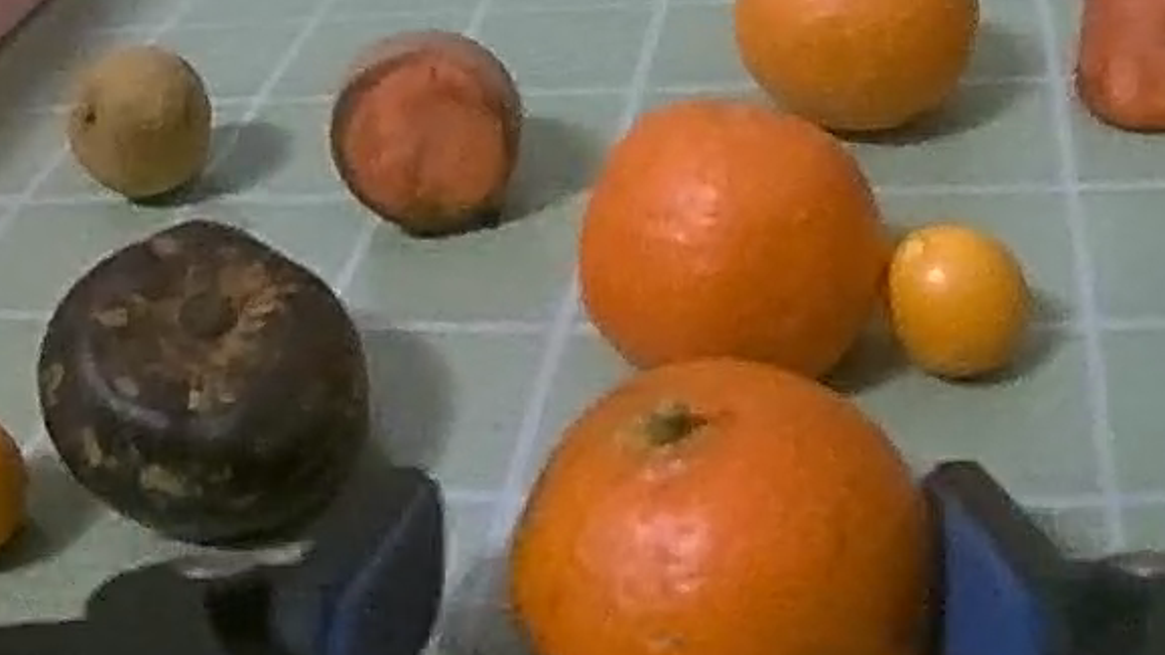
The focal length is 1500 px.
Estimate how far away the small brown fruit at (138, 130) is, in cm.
25.8
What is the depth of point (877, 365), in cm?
19.6
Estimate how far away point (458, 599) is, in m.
0.169
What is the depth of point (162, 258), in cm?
18.7
